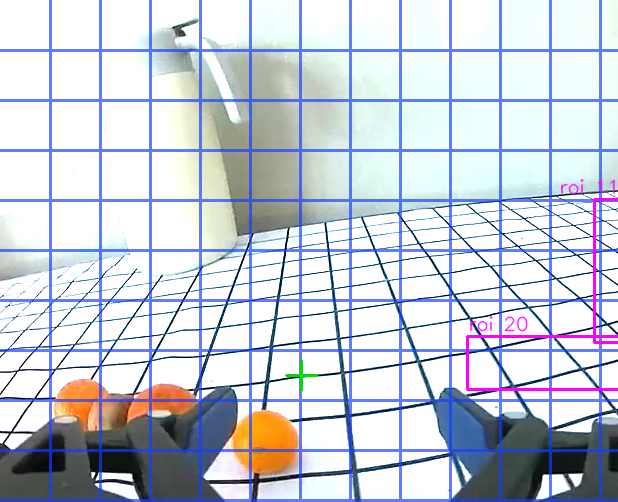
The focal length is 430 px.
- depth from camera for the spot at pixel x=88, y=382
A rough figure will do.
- 226 millimeters
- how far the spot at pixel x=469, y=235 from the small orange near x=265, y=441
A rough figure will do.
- 340 millimeters
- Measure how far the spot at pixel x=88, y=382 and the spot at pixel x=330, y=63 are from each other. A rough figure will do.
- 458 millimeters
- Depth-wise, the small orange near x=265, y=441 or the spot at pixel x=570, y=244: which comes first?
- the small orange near x=265, y=441
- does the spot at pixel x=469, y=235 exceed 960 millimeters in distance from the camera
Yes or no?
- no
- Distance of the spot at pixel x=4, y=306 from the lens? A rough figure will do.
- 467 millimeters
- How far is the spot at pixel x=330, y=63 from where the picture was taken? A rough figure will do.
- 518 millimeters
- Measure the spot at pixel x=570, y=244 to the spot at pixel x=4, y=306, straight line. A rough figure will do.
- 679 millimeters
